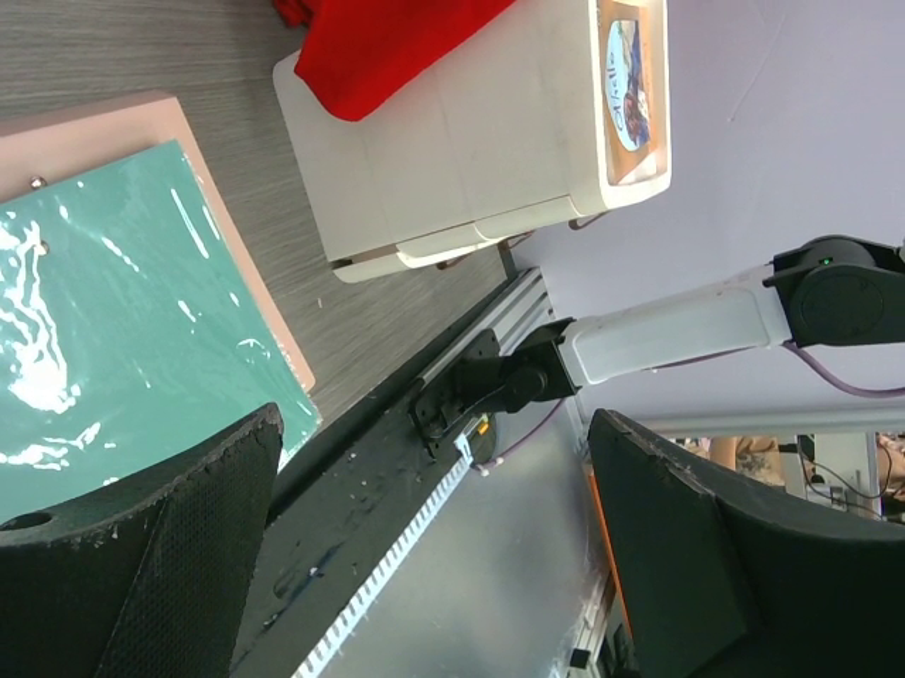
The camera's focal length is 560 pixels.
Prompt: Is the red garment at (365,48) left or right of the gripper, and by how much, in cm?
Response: Close to 5.6 centimeters left.

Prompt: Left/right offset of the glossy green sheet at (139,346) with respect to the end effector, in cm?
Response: 18.4 centimeters left, roughly.

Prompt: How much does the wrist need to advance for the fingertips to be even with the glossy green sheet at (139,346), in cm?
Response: That'd be 12.9 centimeters.

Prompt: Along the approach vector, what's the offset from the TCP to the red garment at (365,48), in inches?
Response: Estimated 12.7 inches.

